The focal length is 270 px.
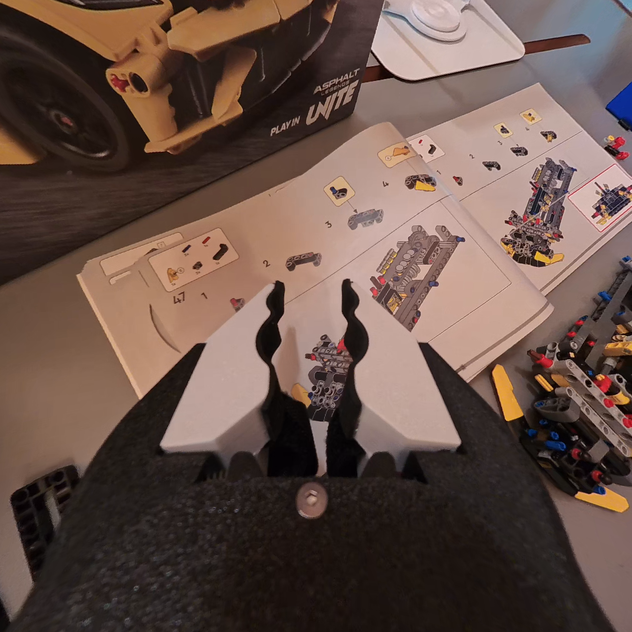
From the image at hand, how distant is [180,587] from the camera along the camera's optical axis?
0.131 ft

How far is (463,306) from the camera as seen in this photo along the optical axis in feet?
0.602

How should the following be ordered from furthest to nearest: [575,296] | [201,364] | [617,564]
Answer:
1. [575,296]
2. [617,564]
3. [201,364]

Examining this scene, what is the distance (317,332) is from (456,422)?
4.85 inches

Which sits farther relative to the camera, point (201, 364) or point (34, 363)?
point (34, 363)

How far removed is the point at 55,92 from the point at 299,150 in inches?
6.39

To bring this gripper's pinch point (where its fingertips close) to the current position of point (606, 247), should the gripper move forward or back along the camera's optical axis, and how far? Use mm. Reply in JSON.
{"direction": "forward", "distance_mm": 113}

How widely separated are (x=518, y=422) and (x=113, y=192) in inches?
12.18

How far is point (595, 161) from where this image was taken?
0.985ft

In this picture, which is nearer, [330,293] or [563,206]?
[330,293]

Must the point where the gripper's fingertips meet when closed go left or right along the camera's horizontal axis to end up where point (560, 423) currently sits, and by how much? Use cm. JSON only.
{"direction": "right", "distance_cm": 15.9}

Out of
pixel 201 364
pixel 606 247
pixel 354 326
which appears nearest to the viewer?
pixel 201 364

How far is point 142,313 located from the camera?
0.171 meters

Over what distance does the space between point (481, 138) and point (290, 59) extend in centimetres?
21.8

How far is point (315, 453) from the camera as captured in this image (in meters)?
0.162

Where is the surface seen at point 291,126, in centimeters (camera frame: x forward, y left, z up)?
(21.5, 2.0, 15.4)

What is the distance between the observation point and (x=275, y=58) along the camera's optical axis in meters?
0.163

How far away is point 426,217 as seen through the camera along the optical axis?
0.639 feet

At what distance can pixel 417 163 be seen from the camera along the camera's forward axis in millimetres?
208

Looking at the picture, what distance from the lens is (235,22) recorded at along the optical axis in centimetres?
13.5

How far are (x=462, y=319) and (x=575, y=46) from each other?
508 millimetres

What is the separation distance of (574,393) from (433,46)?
15.44 inches

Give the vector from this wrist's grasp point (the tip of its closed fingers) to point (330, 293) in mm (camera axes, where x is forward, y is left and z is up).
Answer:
(41, -10, 2)

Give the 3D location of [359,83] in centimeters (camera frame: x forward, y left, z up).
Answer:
(22.8, -3.7, 20.1)

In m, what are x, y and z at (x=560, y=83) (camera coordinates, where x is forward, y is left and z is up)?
(0.341, -0.314, 0.300)

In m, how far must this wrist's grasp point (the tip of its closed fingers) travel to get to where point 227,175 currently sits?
0.135
